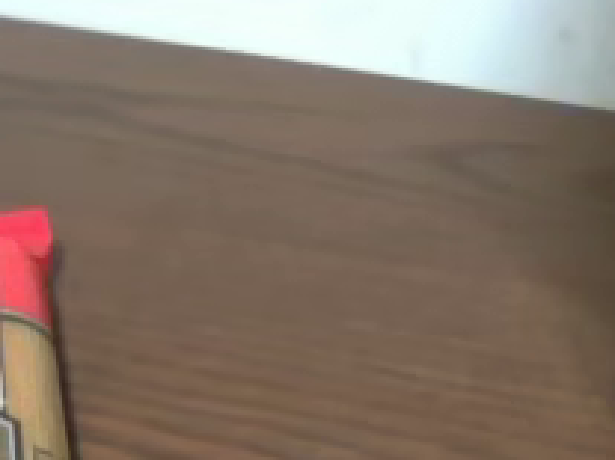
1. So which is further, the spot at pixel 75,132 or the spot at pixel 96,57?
the spot at pixel 96,57
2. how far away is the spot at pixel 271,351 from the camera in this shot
37.8 centimeters
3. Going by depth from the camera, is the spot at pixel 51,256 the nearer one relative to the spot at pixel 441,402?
no
